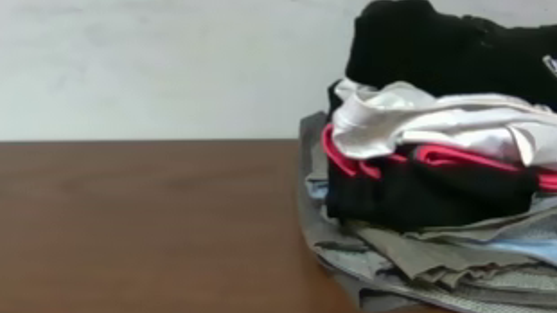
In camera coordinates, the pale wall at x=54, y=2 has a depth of 58.4 cm.
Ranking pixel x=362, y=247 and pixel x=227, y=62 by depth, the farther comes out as pixel x=227, y=62.
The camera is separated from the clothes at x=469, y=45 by 45.2 cm.
